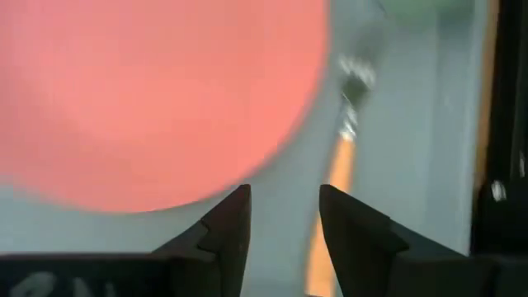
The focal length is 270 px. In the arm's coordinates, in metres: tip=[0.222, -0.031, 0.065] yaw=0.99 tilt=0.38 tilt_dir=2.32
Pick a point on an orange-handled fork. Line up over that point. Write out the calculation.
Orange-handled fork: pixel (337, 168)
Spot straight below the gripper: (267, 175)
Offset right in the image ≈ 0.048 m
Offset up in the image ≈ 0.005 m
Image right, in the arm's axes = (cos(yaw), sin(yaw)) = (cos(0.99), sin(0.99)) = (0.549, 0.836)
Image up, in the arm's axes = (-sin(yaw), cos(yaw)) = (-0.836, 0.549)
Move = offset right * image right + offset up * image up = 0.048 * (0.549, 0.836) + 0.005 * (-0.836, 0.549) = (0.022, 0.043) m
Target = tip + move = (0.222, -0.031) + (0.022, 0.043) = (0.244, 0.012) m
Length of the move = sqrt(0.022^2 + 0.043^2) = 0.048 m
Lined up before the move (within 0.02 m)? 0.048 >= 0.02, so no
